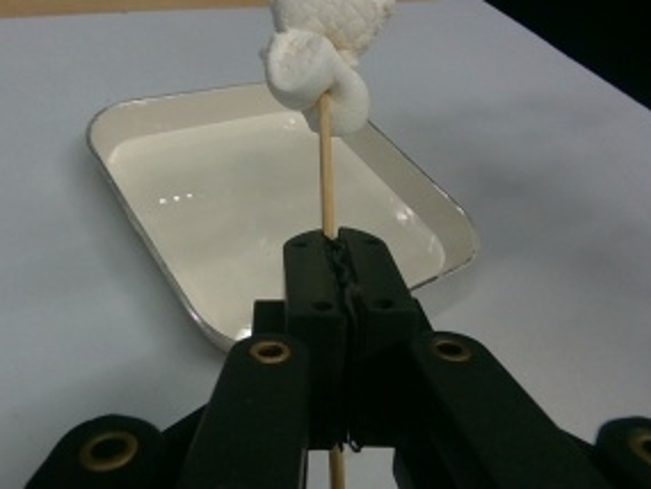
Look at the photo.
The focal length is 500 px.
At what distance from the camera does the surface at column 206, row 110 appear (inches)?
approximately 10.5 inches
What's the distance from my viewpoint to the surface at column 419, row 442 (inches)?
approximately 2.8 inches
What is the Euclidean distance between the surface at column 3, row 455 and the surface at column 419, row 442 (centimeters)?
approximately 13.3 centimeters
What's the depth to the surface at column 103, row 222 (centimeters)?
approximately 20.7 centimeters
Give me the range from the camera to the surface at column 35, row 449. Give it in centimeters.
approximately 14.2 centimeters
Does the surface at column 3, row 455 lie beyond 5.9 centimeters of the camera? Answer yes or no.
yes
